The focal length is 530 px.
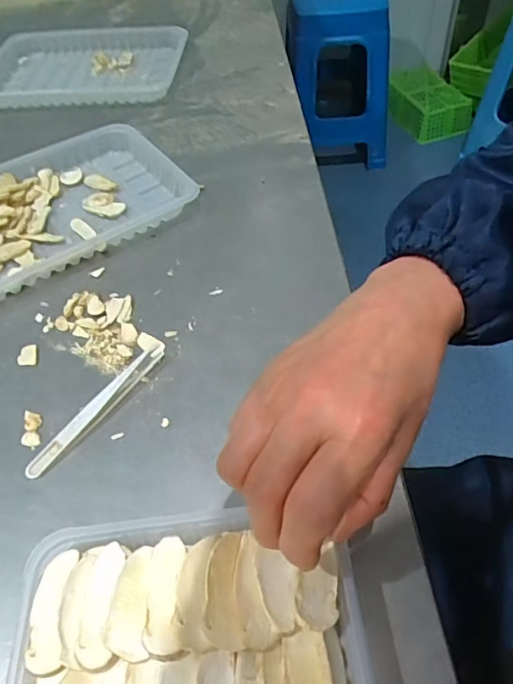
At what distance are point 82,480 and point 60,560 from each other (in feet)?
0.206

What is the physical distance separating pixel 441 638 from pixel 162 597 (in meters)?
0.139

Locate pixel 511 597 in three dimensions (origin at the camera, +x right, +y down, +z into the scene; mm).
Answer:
(157, 157, 320)

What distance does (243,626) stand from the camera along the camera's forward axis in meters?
0.239

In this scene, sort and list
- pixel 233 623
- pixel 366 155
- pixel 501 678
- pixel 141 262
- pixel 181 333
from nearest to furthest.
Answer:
pixel 233 623
pixel 501 678
pixel 181 333
pixel 141 262
pixel 366 155

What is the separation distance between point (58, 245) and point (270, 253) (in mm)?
178

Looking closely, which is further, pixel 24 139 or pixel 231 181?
pixel 24 139

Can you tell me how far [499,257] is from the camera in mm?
250

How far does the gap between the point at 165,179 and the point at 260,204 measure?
3.63 inches

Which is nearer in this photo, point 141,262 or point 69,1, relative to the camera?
point 141,262

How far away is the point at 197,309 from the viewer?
1.324 ft

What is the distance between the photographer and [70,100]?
589mm

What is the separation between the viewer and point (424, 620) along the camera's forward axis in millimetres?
265

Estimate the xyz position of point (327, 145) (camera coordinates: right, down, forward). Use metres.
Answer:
(0.209, -0.580, 1.562)

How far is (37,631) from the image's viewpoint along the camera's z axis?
9.74 inches

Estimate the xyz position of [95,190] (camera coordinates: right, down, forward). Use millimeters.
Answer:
(-149, -140, 497)

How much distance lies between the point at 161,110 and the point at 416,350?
0.456 meters

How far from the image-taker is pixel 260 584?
0.249 meters

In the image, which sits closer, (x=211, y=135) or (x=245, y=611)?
(x=245, y=611)

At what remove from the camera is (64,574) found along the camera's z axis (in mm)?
261

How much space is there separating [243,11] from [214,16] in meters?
0.039

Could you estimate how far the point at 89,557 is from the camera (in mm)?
268

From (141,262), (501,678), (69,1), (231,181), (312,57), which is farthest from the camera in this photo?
(312,57)
